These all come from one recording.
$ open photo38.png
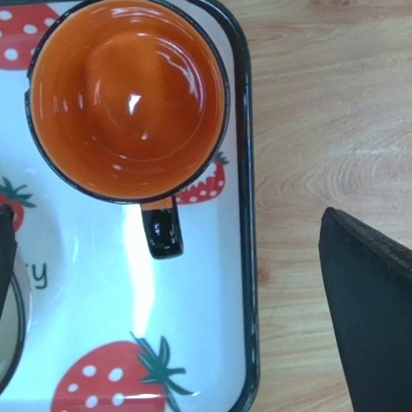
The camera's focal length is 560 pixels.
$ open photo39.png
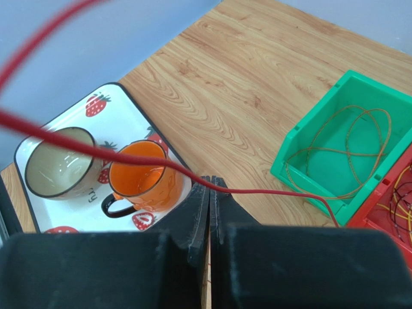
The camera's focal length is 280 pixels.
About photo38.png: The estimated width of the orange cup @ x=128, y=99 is 8.9 centimeters.
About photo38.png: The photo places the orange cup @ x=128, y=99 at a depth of 31.0 centimeters.
